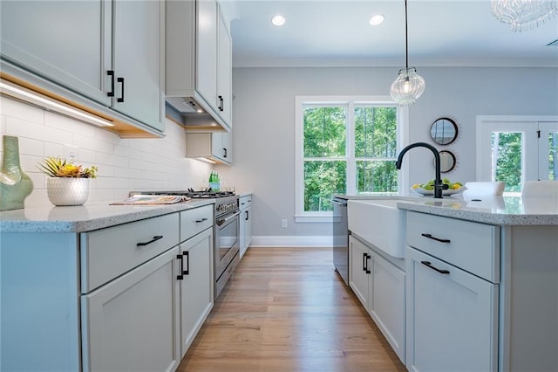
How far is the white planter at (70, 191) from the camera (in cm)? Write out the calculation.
Opposite edges: (46, 191), (89, 191)
Real size ≈ 18.2 cm
Apparent size = 89 − 46 = 43 px
Focal length ≈ 260 px
Distance = focal length × real size / apparent size = 260 × 18.2 / 43 = 110.0 cm
